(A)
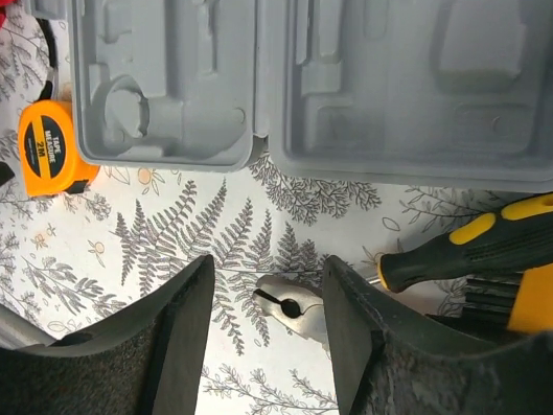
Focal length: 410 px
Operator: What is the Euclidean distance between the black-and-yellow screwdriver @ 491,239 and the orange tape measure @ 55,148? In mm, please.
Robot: It comes to 246 millimetres.
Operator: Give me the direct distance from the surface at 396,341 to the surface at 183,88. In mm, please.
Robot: That's roughly 185 millimetres.
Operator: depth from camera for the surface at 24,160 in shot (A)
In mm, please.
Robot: That's 268 millimetres.
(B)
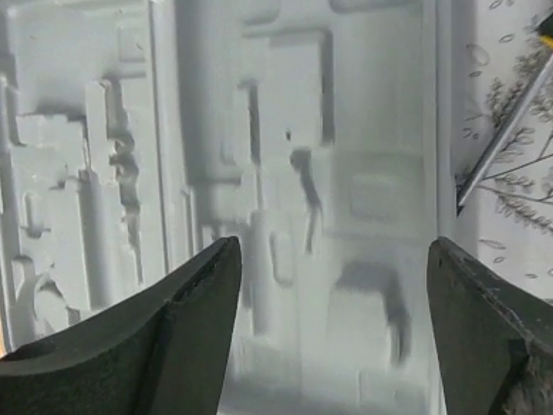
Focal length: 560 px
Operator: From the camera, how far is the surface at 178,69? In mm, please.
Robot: The surface at 178,69 sits about 255 millimetres away.
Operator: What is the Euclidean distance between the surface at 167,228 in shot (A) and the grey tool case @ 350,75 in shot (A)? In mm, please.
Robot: Roughly 140 millimetres.
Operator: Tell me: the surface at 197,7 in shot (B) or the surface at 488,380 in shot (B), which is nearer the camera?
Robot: The surface at 488,380 in shot (B) sits closer.
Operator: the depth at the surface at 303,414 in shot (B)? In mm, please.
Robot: Close to 255 millimetres.
